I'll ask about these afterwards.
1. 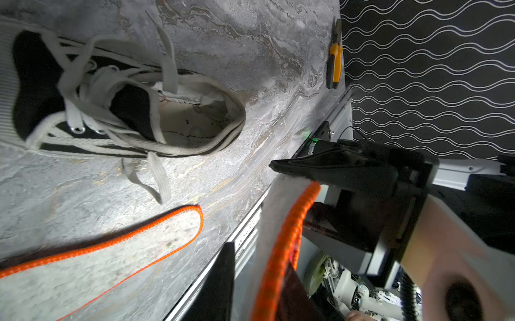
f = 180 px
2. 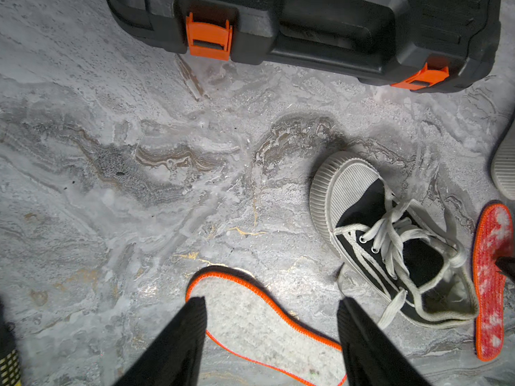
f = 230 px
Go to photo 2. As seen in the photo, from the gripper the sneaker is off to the right.
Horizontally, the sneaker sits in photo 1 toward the left.
